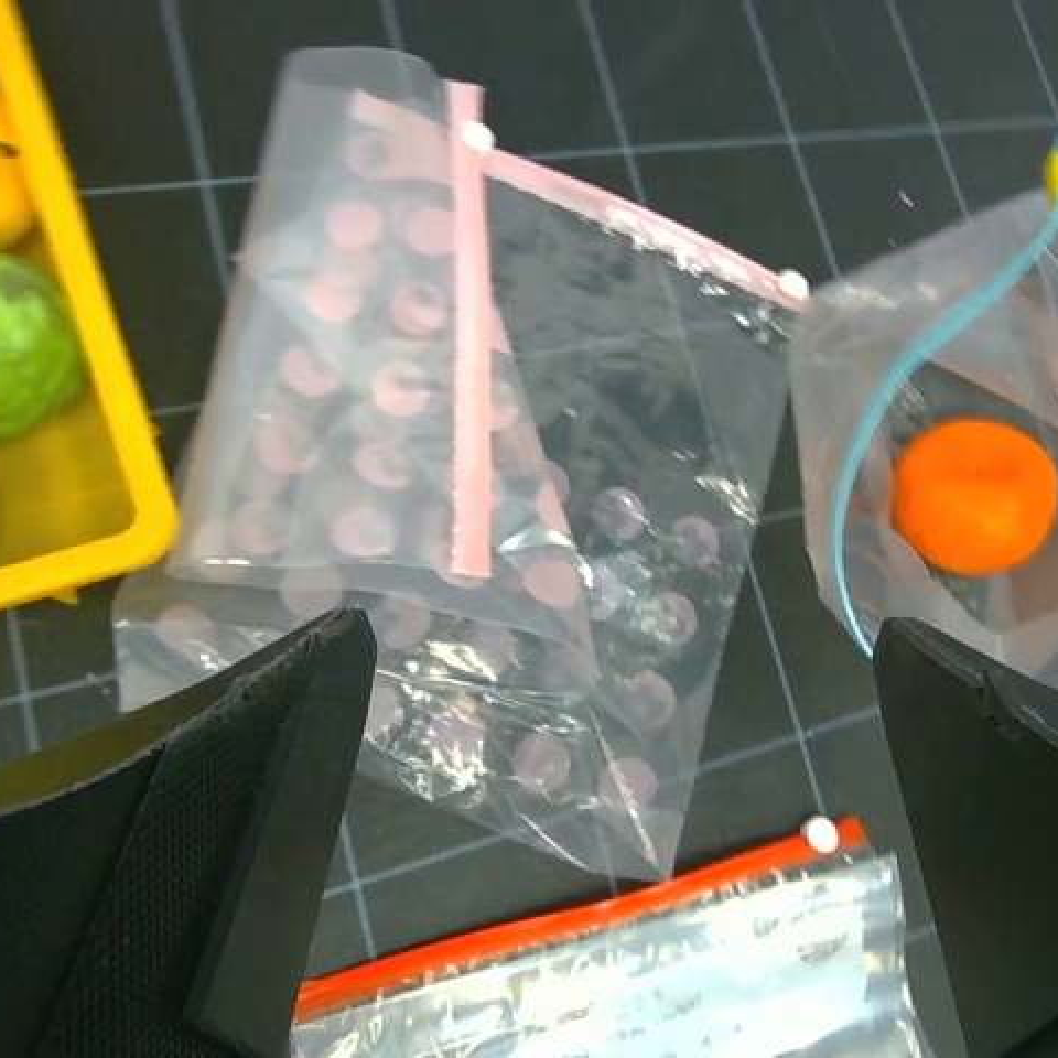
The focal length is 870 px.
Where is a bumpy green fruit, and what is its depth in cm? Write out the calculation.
Pixel: (12, 369)
Edge pixels: (11, 256), (11, 435)
Span in pixels = 435 − 256 = 179 px
Real span ≈ 6.4 cm
Distance = focal length × real span ÷ span in pixels = 870 × 6.4 ÷ 179 = 31.1 cm
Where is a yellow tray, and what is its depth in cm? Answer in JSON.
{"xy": [76, 508], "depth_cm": 35.2}
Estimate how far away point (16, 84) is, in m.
0.33
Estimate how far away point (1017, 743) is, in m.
0.10
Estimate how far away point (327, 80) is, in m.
0.42
